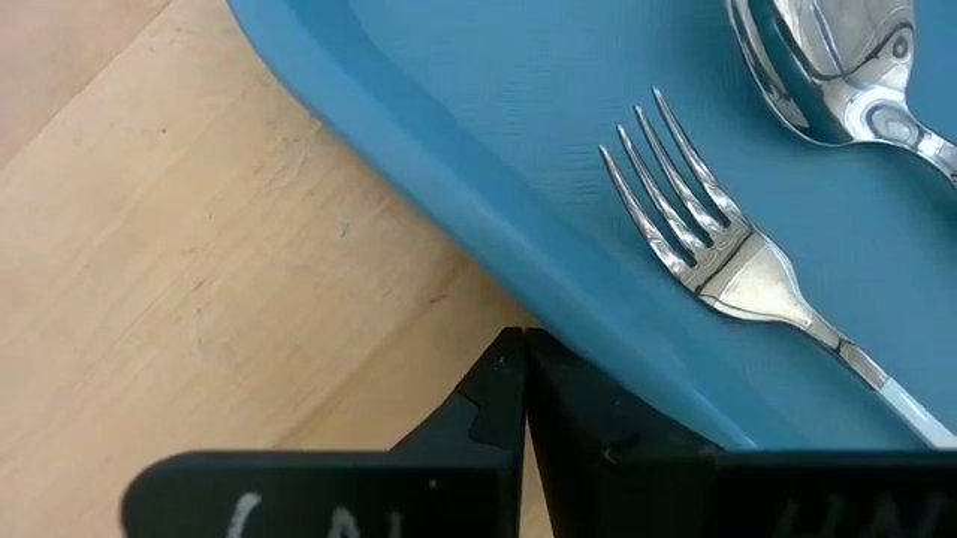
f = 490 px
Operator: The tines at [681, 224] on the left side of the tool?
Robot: no
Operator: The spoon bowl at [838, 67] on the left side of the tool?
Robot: no
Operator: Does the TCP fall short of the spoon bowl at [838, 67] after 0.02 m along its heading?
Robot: no
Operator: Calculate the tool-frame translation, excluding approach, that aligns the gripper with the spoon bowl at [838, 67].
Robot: 0.061 m right / 0.061 m up
